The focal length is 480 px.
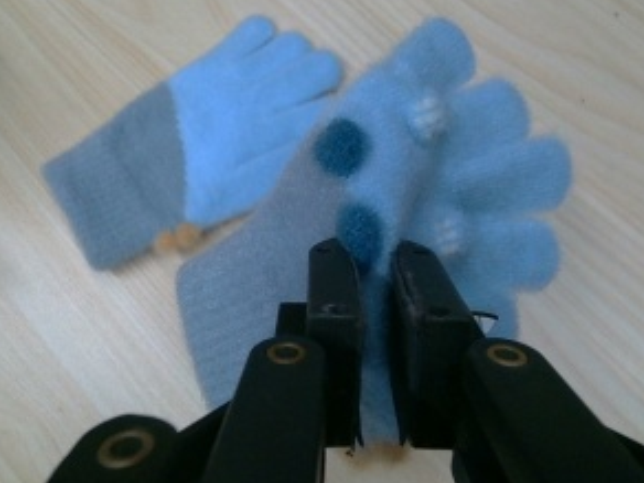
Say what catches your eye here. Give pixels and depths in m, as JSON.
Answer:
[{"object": "blue glove", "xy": [426, 184], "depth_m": 0.096}]

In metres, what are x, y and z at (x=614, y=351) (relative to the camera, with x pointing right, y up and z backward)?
(0.116, -0.044, -0.190)

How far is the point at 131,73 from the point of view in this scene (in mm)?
230

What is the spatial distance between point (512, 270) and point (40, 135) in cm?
21.9

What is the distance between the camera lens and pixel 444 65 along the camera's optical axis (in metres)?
0.100

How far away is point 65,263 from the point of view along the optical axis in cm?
21.0

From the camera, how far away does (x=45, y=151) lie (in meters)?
0.223

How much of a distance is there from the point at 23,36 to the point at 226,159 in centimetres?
13.3

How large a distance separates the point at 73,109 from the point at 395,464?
0.214 m

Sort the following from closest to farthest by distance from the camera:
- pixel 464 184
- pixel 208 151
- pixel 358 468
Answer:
pixel 464 184 → pixel 358 468 → pixel 208 151

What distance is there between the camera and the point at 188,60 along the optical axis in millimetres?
230

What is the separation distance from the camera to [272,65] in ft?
0.718

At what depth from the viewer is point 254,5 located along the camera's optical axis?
0.772ft

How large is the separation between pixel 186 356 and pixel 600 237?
0.590 feet

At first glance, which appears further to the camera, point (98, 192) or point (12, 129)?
point (12, 129)

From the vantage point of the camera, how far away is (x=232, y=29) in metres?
0.229

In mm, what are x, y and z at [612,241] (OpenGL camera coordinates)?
(121, 0, -200)

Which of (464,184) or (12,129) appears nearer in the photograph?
(464,184)
